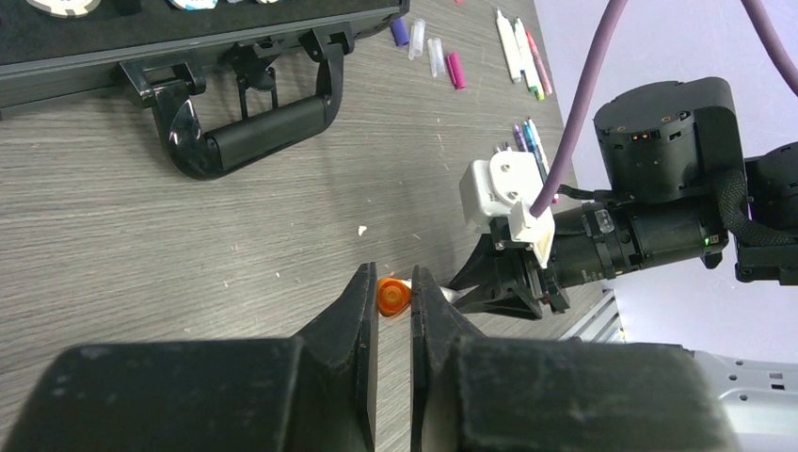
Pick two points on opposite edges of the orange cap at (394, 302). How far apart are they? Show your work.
True size ~ 1.3 cm
Opposite edges: (394, 278), (394, 316)
Apparent size = 316 - 278 = 38 px
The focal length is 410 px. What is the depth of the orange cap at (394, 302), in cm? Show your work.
Depth = focal length * true size / apparent size = 410 * 1.3 / 38 = 14.0 cm
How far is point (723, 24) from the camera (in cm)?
57.3
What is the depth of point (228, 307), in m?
0.24
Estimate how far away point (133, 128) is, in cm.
21.9
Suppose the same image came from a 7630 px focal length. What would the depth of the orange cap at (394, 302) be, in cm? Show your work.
Depth = focal length * true size / apparent size = 7630 * 1.3 / 38 = 261.0 cm
